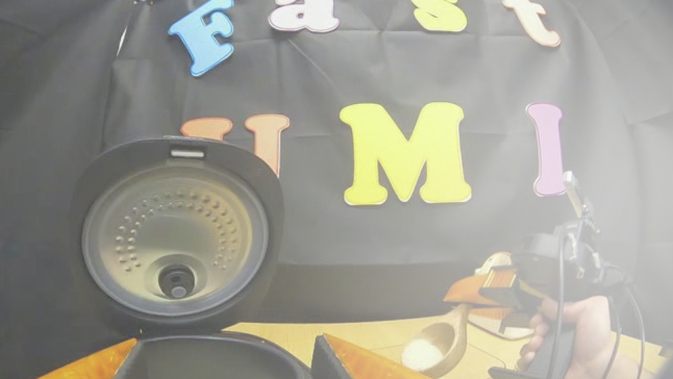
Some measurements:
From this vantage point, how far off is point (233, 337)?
From the lens, point (233, 337) is about 13.0 inches away.
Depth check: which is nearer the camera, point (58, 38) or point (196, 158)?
Between point (58, 38) and point (196, 158), the one closer to the camera is point (196, 158).
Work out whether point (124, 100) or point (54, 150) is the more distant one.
Comparing point (54, 150) and point (124, 100), the more distant object is point (124, 100).
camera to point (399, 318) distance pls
The estimated depth of point (399, 318) from the camera is 32.0 inches.
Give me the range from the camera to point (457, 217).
Point (457, 217) lies at roughly 31.7 inches from the camera.
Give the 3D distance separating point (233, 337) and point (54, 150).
From point (233, 337) to point (54, 150) it is 32.0 inches.
